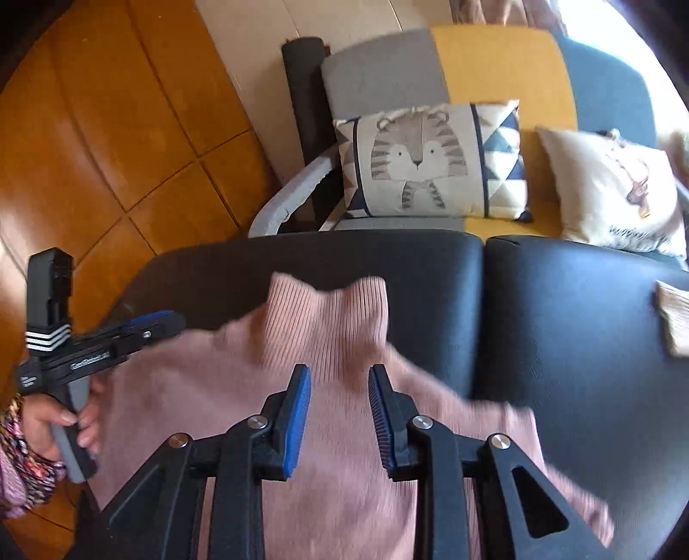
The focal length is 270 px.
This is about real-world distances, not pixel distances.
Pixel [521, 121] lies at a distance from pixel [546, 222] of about 0.26 m.
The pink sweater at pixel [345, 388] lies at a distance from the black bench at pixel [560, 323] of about 0.19 m.
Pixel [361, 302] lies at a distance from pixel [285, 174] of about 1.17 m.
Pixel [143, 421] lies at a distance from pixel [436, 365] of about 0.30 m.
